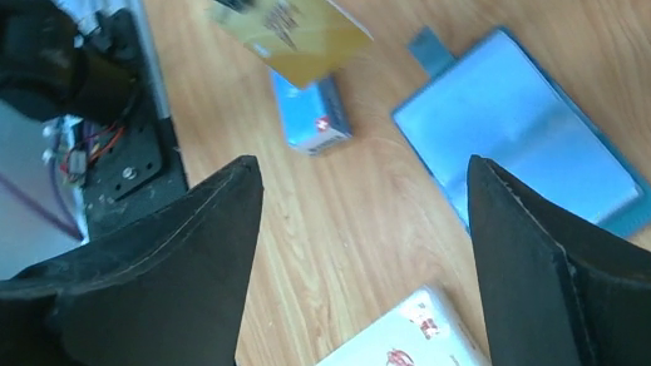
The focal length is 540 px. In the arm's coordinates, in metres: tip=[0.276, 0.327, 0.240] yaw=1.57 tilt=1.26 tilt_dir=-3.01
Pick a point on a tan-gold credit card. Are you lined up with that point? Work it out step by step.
Tan-gold credit card: at (292, 26)
Going straight down, the gripper lands at: (500, 244)
Offset right in the image ≈ -0.034 m
Offset up in the image ≈ 0.064 m
Image right, in the arm's axes = (cos(yaw), sin(yaw)) = (cos(1.57), sin(1.57)) = (0.001, 1.000)
Image up, in the arm's axes = (-sin(yaw), cos(yaw)) = (-1.000, 0.001)
Move = offset right × image right + offset up × image up = -0.034 × (0.001, 1.000) + 0.064 × (-1.000, 0.001) = (-0.064, -0.034) m
Target = tip + move = (0.276, 0.327) + (-0.064, -0.034) = (0.212, 0.293) m
Length of the move = √((-0.064)² + (-0.034)²) = 0.072 m
Lined up (within 0.02 m)? 0.072 ≥ 0.02, so no
